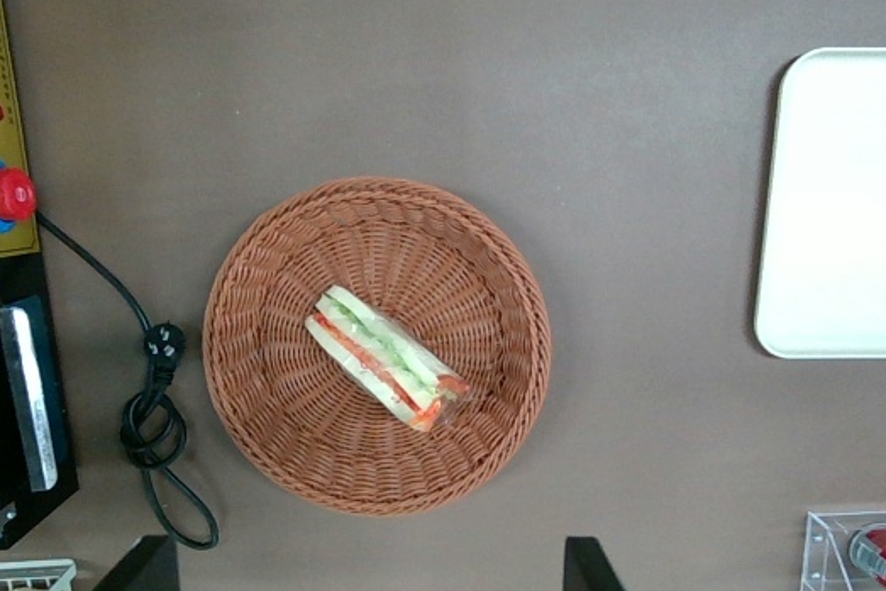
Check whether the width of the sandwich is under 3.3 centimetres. No.
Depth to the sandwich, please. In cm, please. Approximately 50.9 centimetres.
